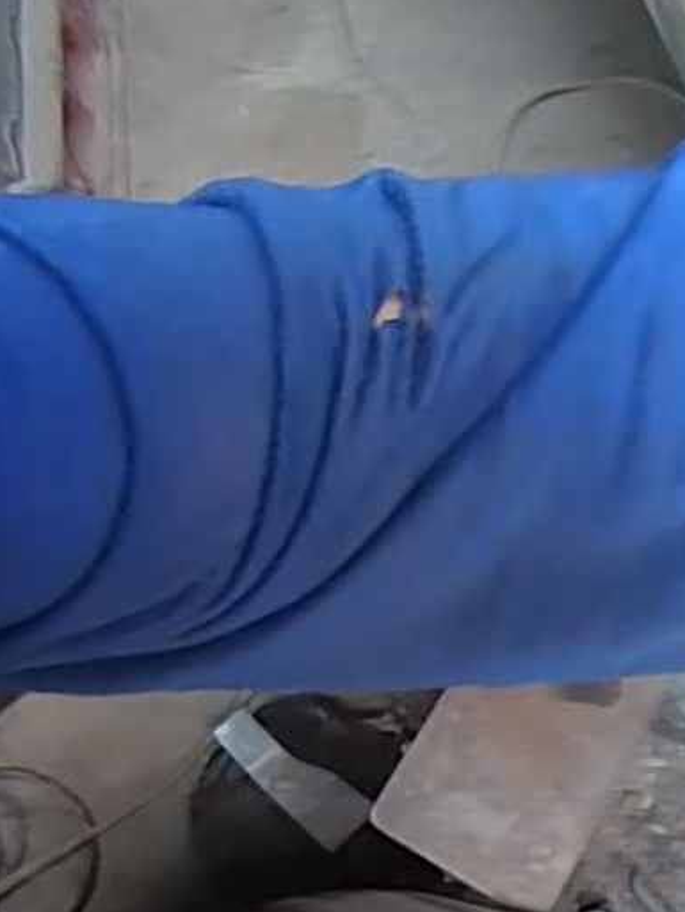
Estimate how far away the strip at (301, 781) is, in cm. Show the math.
Opposite edges: (220, 724), (356, 832)
True span ≈ 14.3 cm
Span in the image = √((356 − 220)² + (832 − 724)²) = 174 px
Focal length ≈ 1200 px
Distance = focal length × true span / span in the image = 1200 × 14.3 / 174 = 98.6 cm
